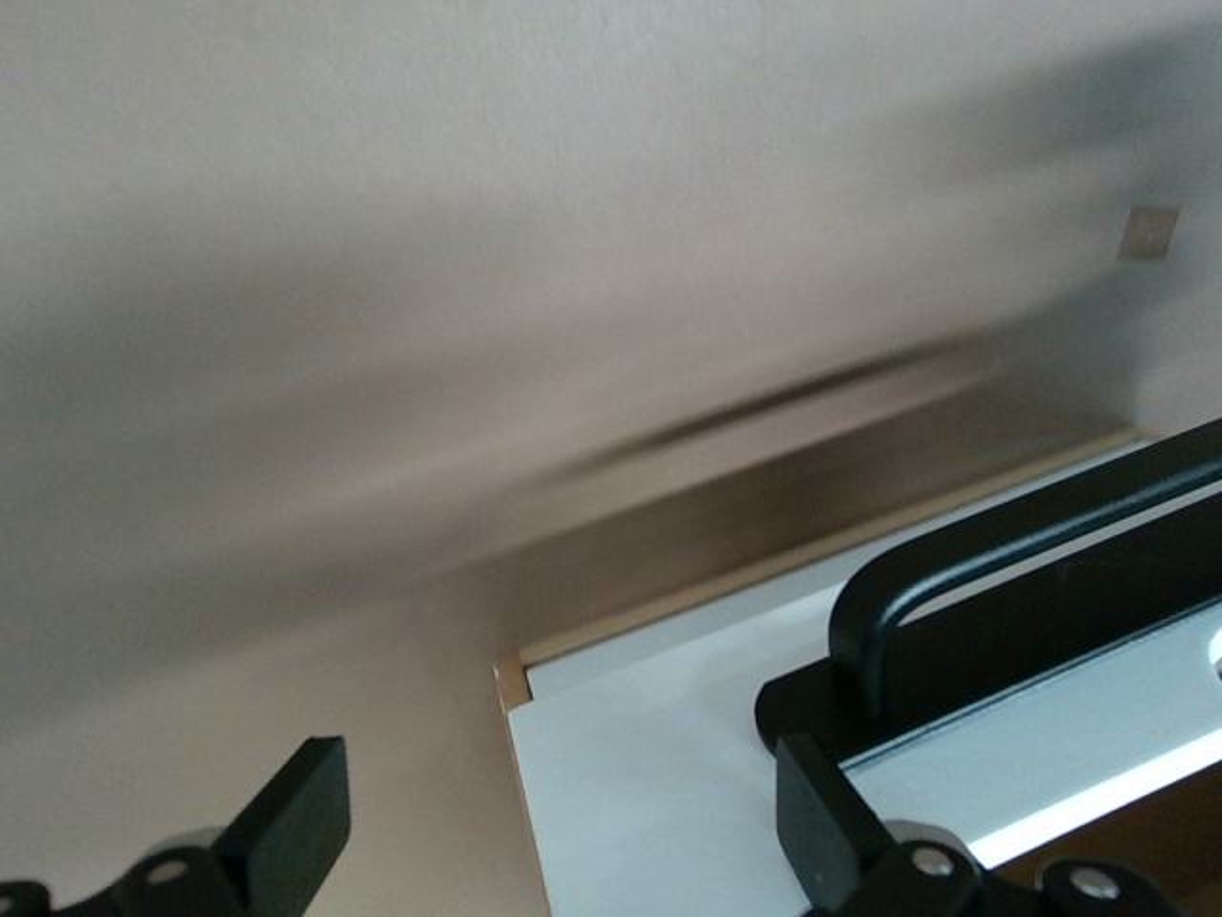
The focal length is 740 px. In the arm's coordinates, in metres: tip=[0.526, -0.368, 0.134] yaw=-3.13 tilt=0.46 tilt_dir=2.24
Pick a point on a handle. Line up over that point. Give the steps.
Handle: at (986, 543)
Going straight down, the gripper lands at: (484, 481)
Gap right in the picture ≈ 0.114 m
Gap up in the picture ≈ 0.025 m (measured in the arm's xy plane; from this camera angle, the point appears below the landing spot)
Picture right, in the arm's axes = (cos(yaw), sin(yaw)) = (cos(-3.13), sin(-3.13)) = (-1.000, -0.012)
Picture up, in the arm's axes = (-sin(yaw), cos(yaw)) = (0.012, -1.000)
Move = gap right · picture right + gap up · picture up = 0.114 · (-1.000, -0.012) + 0.025 · (0.012, -1.000) = (-0.114, -0.026) m
Target = tip + move = (0.526, -0.368) + (-0.114, -0.026) = (0.412, -0.394) m
Length of the move = √((-0.114)² + (-0.026)²) = 0.117 m
Lined up already (within 0.02 m)? 0.117 ≥ 0.02, so no
